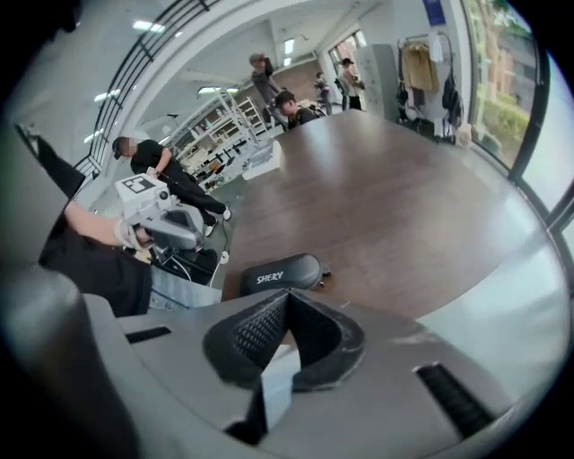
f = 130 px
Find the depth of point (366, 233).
0.258m.

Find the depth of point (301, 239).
0.311m.

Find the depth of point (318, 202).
0.358m.

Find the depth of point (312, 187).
0.402m.

